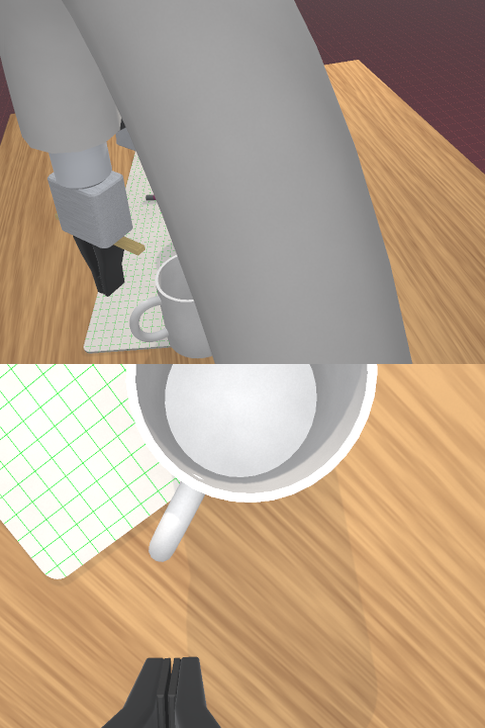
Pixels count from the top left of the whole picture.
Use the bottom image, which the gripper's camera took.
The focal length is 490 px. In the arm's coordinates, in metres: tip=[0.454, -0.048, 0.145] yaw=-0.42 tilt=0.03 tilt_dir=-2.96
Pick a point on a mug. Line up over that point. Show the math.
Mug: at (244, 430)
Spot straight below the gripper: (197, 569)
Offset right in the image ≈ 0.024 m
Offset up in the image ≈ 0.071 m
Image right, in the arm's axes = (cos(yaw), sin(yaw)) = (cos(-0.42), sin(-0.42)) = (0.913, -0.408)
Image up, in the arm's axes = (-sin(yaw), cos(yaw)) = (0.408, 0.913)
Move = offset right × image right + offset up × image up = 0.024 × (0.913, -0.408) + 0.071 × (0.408, 0.913) = (0.051, 0.055) m
Target = tip + move = (0.454, -0.048) + (0.051, 0.055) = (0.505, 0.007) m
Distance to move = √(0.051² + 0.055²) = 0.075 m
Lined up before the move (within 0.02 m)? 0.075 ≥ 0.02, so no
